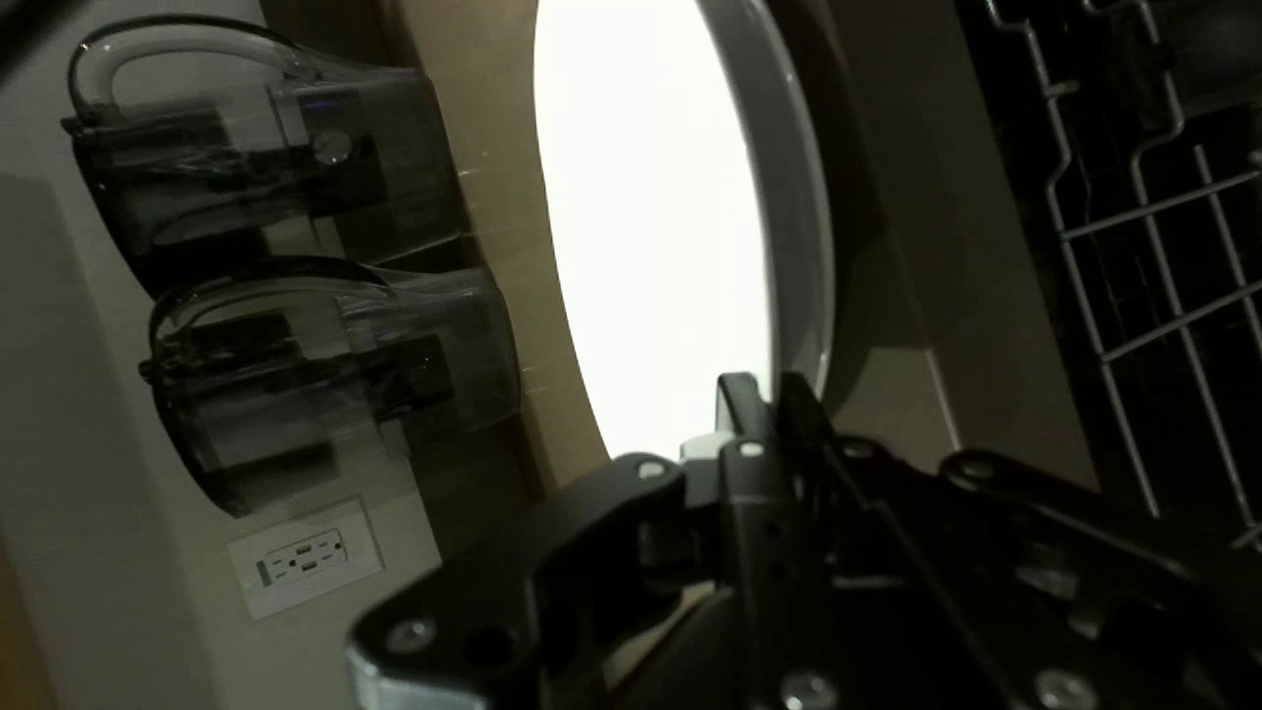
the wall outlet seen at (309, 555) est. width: 3.0 inches
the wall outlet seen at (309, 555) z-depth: 27.5 inches
